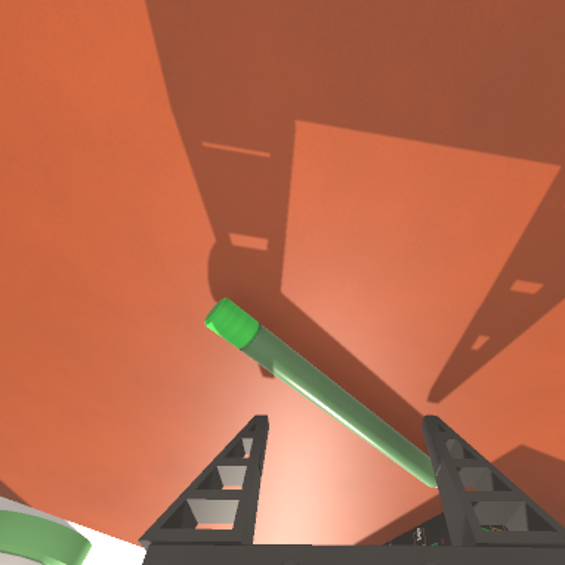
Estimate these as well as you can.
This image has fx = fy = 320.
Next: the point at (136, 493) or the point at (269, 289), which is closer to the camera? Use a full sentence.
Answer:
Of the point at (136, 493) and the point at (269, 289), the one in front from the camera's view is the point at (269, 289).
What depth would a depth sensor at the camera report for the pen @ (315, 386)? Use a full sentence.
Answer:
Measured from the camera, the pen @ (315, 386) is 0.105 m away.
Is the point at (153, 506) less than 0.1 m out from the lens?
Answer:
no
